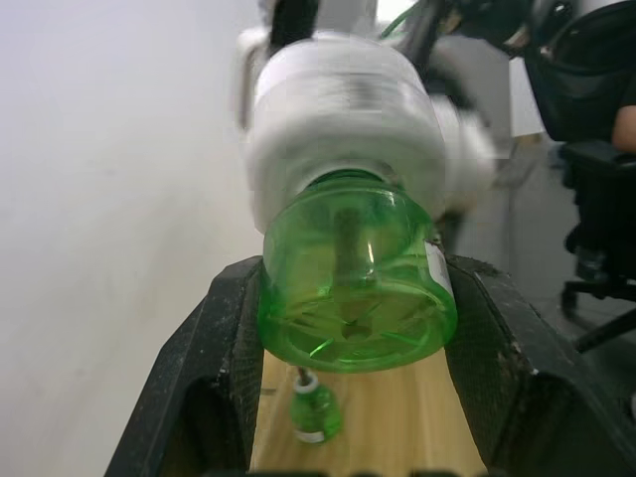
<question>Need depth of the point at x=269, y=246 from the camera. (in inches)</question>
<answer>About 3.2 in.</answer>
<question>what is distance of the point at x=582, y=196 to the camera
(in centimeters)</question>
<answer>About 85.5 cm.</answer>
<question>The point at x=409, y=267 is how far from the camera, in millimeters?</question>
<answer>About 72 mm.</answer>
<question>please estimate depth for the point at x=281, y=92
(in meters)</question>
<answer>About 0.091 m.</answer>
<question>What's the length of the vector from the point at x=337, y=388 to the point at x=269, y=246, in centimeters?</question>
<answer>About 34.0 cm.</answer>
